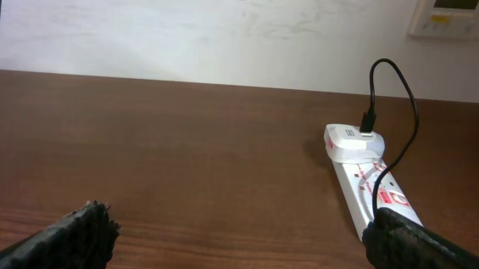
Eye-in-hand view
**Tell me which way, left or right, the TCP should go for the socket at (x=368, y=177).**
Right

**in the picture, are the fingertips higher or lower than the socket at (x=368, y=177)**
Lower

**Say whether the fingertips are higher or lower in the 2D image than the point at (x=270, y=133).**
Lower

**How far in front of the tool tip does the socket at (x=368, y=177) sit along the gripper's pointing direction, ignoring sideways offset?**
20.3 cm

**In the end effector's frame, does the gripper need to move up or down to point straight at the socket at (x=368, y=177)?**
Down

